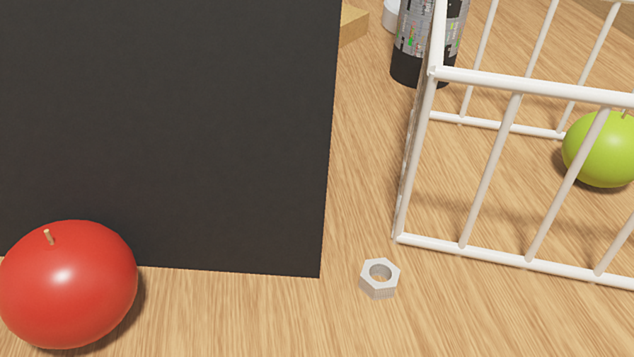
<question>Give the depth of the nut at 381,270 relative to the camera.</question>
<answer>34.5 cm</answer>
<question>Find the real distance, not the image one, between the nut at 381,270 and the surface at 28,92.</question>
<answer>24.8 cm</answer>
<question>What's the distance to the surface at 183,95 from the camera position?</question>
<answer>25.0 cm</answer>
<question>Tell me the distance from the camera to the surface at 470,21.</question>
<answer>72.8 cm</answer>
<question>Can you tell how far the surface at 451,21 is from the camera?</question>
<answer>50.9 cm</answer>
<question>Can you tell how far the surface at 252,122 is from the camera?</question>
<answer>25.9 cm</answer>
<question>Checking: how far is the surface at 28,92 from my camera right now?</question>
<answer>25.3 cm</answer>
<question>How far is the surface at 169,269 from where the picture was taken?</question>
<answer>34.4 cm</answer>
